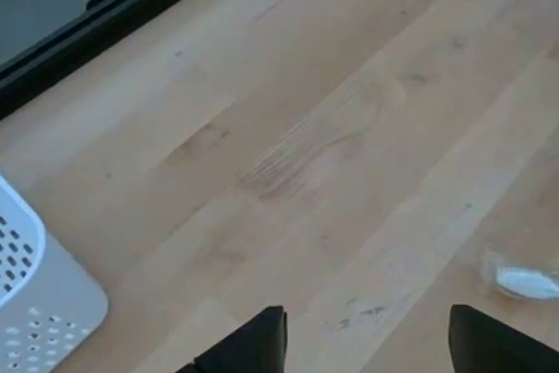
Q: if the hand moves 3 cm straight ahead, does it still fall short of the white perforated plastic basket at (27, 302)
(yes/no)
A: yes
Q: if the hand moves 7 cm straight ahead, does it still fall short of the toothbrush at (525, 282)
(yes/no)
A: yes
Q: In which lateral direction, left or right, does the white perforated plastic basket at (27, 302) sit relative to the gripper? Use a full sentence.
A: The white perforated plastic basket at (27, 302) is positioned to the gripper's left.
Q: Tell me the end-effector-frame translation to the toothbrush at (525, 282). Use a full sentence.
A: The fingertips will meet the toothbrush at (525, 282) after a gripper-frame move of 4.1 in right, 2.0 in down and 5.2 in forward.
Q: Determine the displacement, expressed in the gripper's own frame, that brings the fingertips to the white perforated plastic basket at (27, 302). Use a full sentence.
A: The hand-frame displacement from the fingertips to the white perforated plastic basket at (27, 302) is 5.2 in left, 1.1 in down and 2.5 in forward.
